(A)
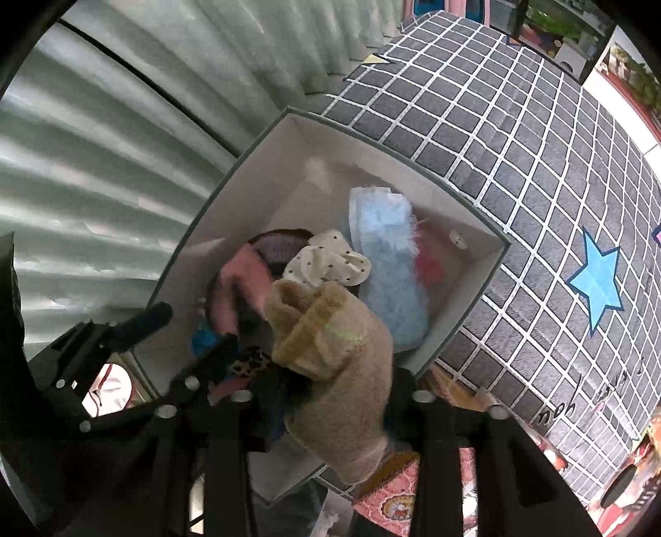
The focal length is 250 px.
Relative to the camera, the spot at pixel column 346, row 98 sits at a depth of twenty-seven centimetres.
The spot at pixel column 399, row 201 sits nineteen centimetres from the camera.
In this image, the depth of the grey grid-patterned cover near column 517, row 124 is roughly twenty-two centimetres.
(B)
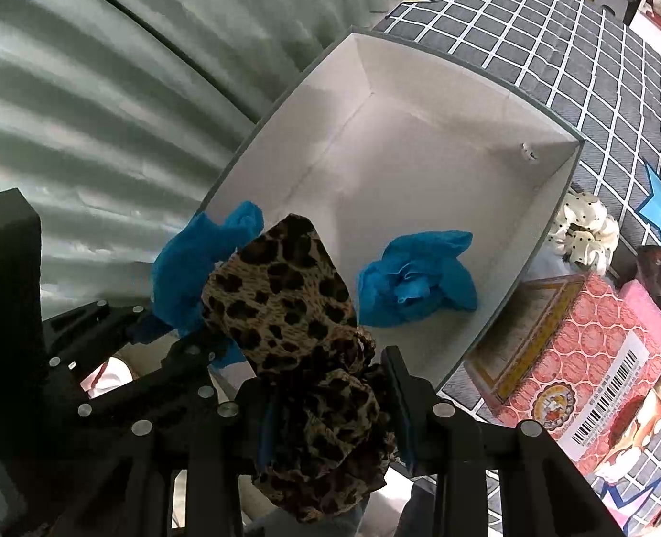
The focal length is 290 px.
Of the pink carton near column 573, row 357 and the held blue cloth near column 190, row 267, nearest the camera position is the pink carton.
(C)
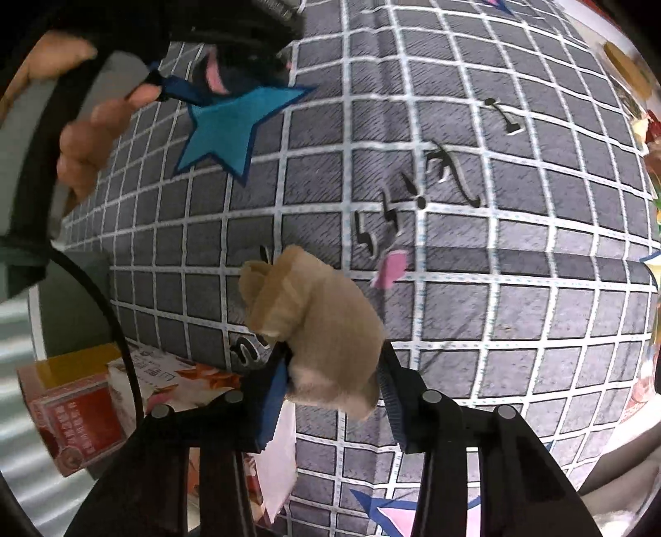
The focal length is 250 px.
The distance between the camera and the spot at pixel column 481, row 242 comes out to thirteen centimetres.
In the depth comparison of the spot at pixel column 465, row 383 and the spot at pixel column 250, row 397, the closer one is the spot at pixel column 250, row 397.
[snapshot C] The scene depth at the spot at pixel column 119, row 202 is twenty-two centimetres.
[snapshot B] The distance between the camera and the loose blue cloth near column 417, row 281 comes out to eighteen centimetres.
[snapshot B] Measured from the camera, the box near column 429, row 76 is nineteen centimetres away.
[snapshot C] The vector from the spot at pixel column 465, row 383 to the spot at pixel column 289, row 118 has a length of twenty-two centimetres.
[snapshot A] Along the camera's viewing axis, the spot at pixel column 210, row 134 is sixty-three centimetres out.
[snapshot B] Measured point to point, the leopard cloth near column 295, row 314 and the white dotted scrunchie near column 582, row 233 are twenty-four centimetres apart.
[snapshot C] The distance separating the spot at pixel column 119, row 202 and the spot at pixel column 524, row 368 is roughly forty-four centimetres.
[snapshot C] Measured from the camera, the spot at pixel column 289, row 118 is sixteen centimetres away.
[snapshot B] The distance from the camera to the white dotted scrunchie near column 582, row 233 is seventeen centimetres.
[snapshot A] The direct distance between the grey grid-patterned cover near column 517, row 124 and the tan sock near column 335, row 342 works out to thirty-five centimetres.
